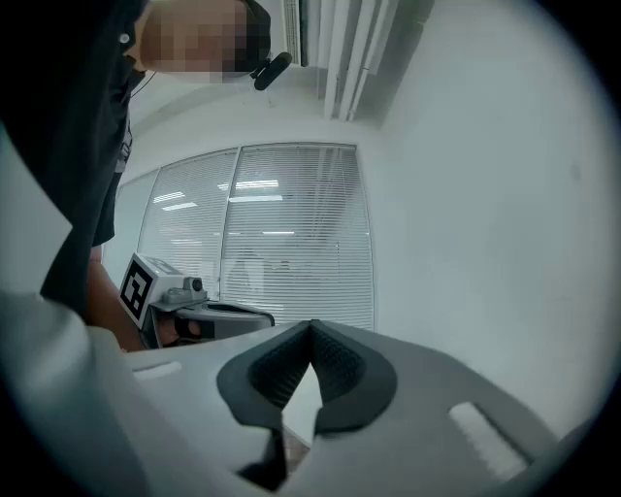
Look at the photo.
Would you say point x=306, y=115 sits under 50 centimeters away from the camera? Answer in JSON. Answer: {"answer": false}
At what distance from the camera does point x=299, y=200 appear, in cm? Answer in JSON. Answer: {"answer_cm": 110.2}
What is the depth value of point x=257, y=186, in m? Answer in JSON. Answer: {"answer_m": 1.110}
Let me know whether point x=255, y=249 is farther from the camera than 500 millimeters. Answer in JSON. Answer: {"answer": true}
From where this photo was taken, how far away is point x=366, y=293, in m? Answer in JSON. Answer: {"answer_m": 1.009}
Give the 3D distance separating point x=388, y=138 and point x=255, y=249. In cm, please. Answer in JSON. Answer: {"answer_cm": 158.8}
